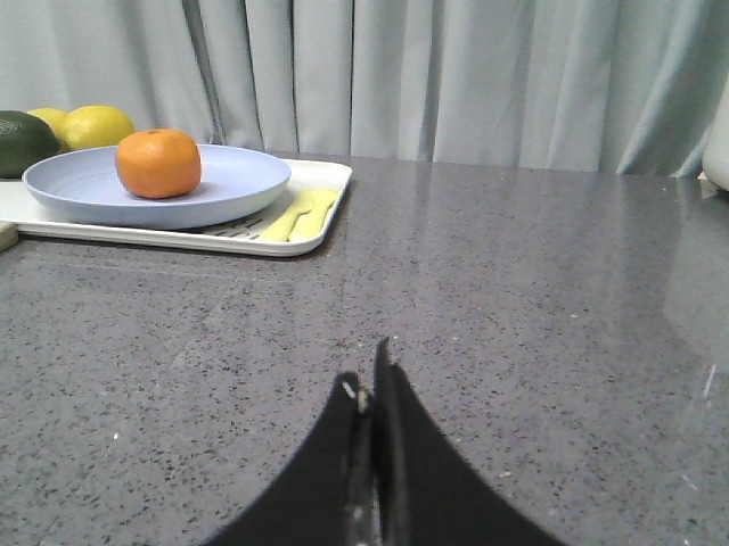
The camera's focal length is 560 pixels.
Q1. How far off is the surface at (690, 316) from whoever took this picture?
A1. 14.4 in.

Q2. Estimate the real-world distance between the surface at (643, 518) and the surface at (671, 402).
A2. 3.4 in.

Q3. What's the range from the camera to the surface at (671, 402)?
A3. 11.0 in.

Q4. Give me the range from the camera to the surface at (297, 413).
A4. 10.1 in.

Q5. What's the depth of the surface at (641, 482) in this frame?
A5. 9.0 in.

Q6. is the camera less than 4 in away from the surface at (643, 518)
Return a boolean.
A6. False

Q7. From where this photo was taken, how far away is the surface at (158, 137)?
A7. 19.2 in.

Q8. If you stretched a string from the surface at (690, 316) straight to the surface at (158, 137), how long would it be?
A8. 17.0 in.

